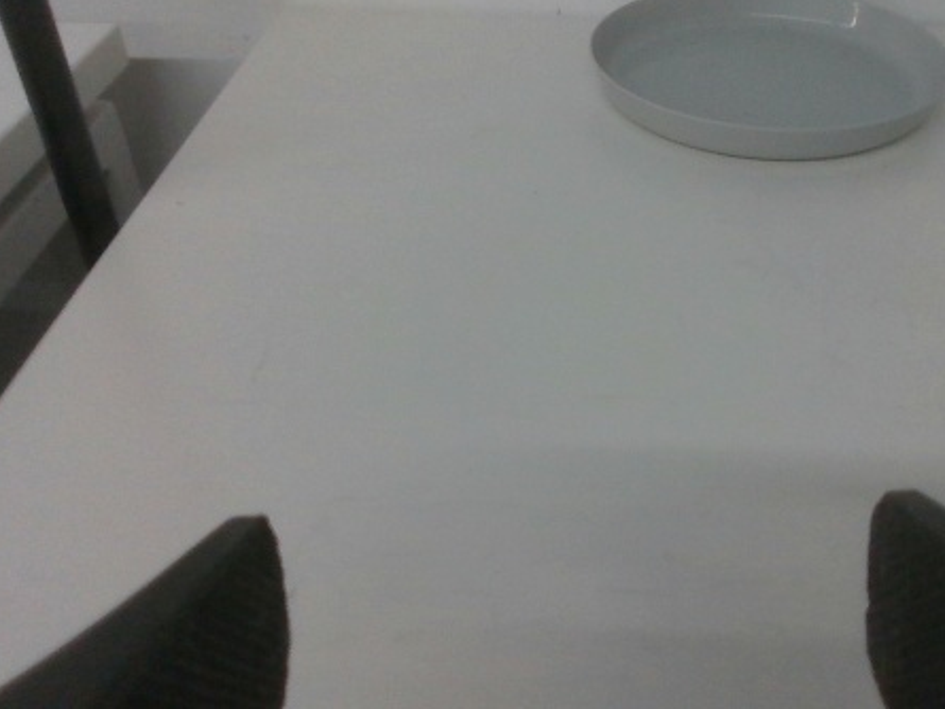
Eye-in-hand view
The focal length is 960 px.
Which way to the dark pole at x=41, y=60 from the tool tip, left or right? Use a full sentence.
Relative to the end effector, the dark pole at x=41, y=60 falls on the left.
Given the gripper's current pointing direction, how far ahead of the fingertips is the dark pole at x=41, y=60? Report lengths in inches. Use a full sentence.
The along-axis distance from the fingertips to the dark pole at x=41, y=60 works out to 11.2 inches.
